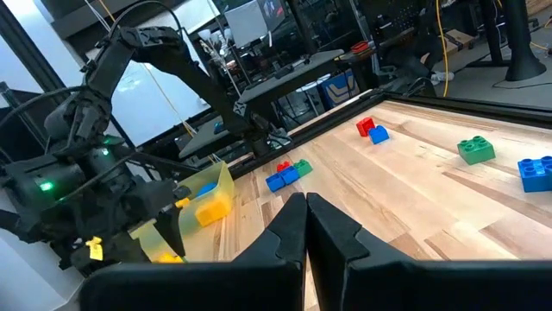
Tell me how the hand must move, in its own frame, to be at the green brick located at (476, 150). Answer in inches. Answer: right by 9.6 inches, down by 2.5 inches, forward by 9.7 inches
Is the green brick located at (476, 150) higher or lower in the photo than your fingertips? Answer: higher
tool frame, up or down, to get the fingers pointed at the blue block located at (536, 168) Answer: down
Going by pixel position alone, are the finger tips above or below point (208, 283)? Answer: above
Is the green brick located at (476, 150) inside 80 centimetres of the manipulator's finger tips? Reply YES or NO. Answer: YES
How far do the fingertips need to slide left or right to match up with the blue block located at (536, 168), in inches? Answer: right by 10.0 inches
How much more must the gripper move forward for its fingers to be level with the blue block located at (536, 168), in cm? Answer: 17.0 centimetres
